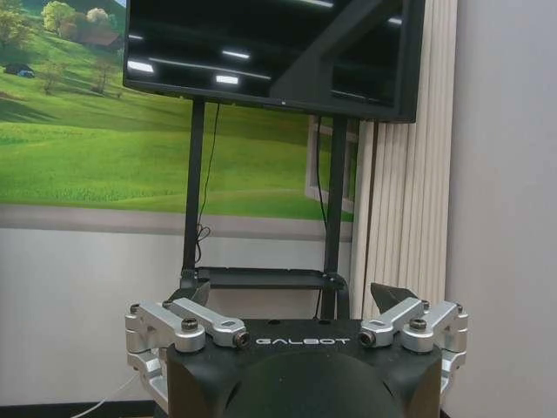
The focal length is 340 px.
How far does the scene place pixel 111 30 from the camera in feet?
3.964

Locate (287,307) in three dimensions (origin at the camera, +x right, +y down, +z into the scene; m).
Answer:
(0.054, 0.386, 1.368)

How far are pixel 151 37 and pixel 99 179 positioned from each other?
21.00 inches

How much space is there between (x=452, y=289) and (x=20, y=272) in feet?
5.239

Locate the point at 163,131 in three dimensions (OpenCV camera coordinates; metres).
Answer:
(-0.410, -0.299, 1.253)

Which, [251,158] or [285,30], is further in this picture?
[251,158]

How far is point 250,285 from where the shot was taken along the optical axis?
40.57 inches

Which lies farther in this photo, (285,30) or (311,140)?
(311,140)

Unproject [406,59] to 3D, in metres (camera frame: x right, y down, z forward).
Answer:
(0.451, -0.522, 1.157)

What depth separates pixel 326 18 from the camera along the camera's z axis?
1.091 m

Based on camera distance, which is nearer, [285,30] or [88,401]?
[285,30]

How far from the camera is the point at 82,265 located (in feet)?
4.009

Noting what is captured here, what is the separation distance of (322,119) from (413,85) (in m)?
0.352

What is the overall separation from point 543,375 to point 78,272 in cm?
151.7

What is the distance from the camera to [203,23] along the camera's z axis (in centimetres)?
101.3

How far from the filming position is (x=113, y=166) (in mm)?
1227

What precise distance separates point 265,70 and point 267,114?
26.0 centimetres

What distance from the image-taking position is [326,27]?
1092 millimetres

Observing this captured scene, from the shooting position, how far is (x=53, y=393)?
1.223 meters

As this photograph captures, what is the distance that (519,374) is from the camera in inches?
40.76

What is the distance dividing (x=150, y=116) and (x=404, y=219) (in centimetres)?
102.1
